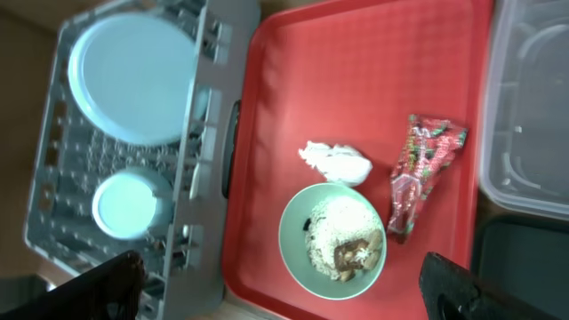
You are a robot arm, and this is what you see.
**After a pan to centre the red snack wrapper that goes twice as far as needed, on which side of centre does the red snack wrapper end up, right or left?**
Left

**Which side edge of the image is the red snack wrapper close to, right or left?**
Right

